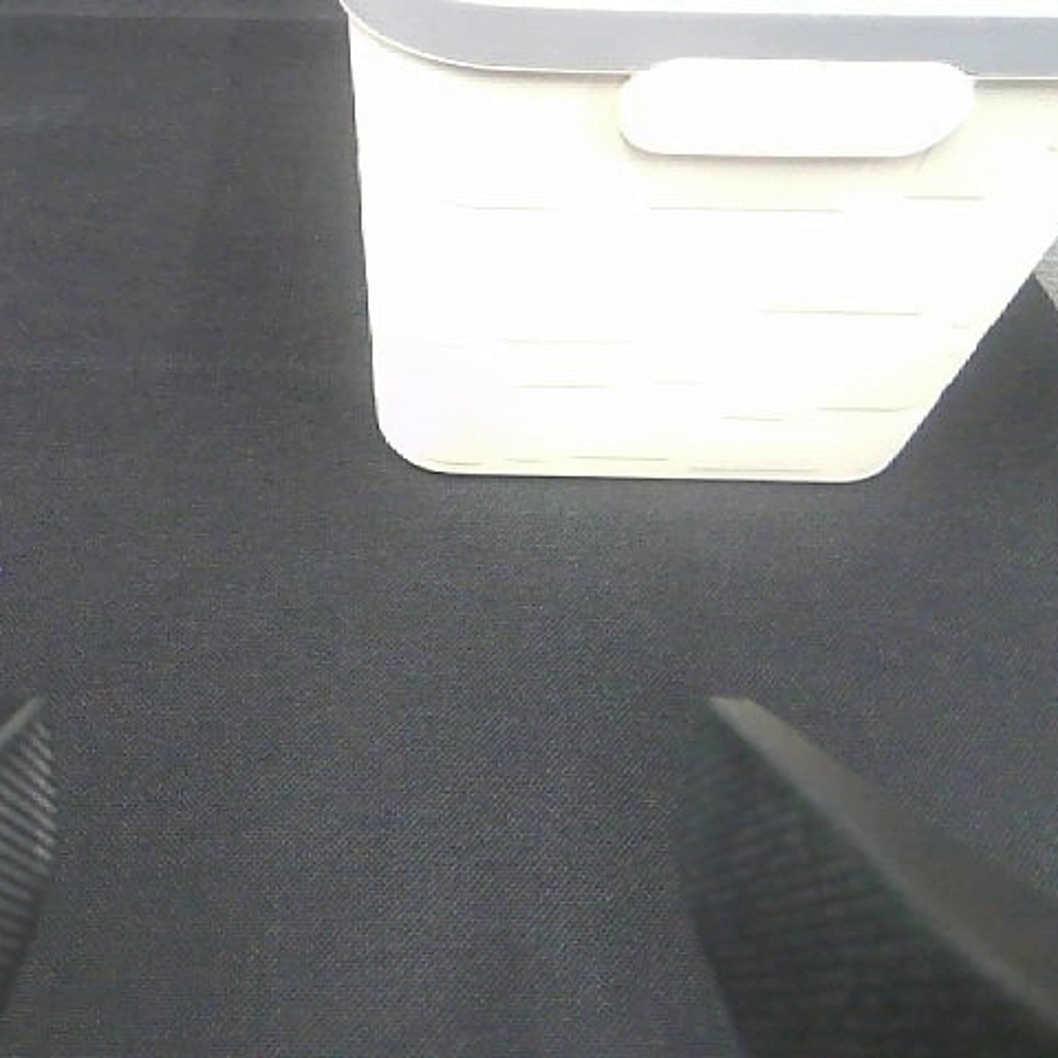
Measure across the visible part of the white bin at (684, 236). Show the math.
True span ≈ 21.1 cm
Edge pixels: (364, 240), (1054, 240)
Span in pixels = 1054 − 364 = 690 px
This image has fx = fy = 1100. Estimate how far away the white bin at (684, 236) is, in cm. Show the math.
Distance = focal length × true span ÷ span in pixels = 1100 × 21.1 ÷ 690 = 33.6 cm
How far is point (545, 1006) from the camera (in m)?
0.33
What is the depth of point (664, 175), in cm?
31.6
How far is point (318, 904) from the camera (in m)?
0.35
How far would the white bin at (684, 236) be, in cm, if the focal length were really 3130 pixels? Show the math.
Distance = focal length × true span ÷ span in pixels = 3130 × 21.1 ÷ 690 = 95.7 cm
